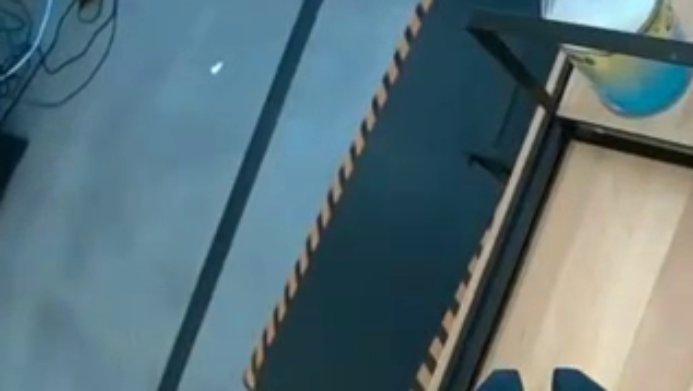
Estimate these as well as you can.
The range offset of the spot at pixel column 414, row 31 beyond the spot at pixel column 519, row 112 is 0.81 m.
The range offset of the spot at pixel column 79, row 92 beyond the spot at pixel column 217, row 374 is 0.75 m.
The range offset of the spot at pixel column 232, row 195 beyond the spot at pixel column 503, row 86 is 0.47 m.
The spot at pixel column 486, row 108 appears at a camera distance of 1.58 m.
